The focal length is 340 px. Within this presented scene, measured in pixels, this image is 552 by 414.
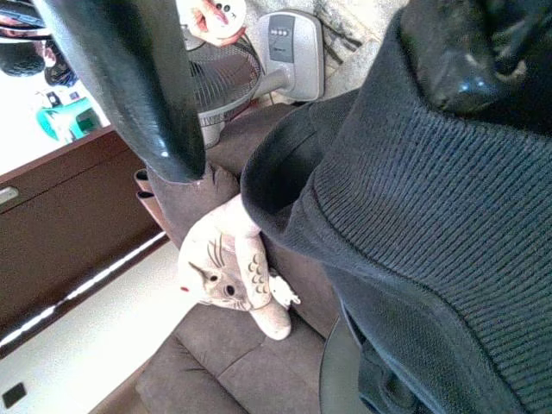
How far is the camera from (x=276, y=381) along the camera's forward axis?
89.8 cm

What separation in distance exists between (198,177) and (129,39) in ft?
0.116

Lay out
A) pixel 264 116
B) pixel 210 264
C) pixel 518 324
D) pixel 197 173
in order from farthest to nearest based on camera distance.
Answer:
pixel 264 116
pixel 210 264
pixel 197 173
pixel 518 324

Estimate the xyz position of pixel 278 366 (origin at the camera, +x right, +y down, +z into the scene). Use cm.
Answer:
(0.7, 41.4, 90.8)

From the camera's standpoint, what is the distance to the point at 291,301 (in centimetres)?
88.1

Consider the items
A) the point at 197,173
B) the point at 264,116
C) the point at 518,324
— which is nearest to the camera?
the point at 518,324

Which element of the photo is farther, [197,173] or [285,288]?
[285,288]

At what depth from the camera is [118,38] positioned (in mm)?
71

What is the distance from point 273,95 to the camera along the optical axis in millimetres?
1026

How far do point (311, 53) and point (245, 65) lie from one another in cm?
19.2

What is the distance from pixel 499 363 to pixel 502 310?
0.040ft

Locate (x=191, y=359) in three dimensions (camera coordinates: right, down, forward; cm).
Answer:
(-24.4, 43.8, 100.3)

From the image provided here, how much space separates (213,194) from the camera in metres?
0.769

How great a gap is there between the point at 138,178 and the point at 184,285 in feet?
1.072

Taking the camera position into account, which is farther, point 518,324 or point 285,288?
point 285,288

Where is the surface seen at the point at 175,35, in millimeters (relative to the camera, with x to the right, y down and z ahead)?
(-23, -39, 78)

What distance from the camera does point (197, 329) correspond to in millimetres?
1012

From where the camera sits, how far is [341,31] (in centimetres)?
86.6

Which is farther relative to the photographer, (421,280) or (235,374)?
(235,374)

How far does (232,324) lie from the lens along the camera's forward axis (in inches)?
38.87

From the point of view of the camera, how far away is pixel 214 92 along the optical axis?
737 millimetres

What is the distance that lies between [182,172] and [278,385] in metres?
0.932
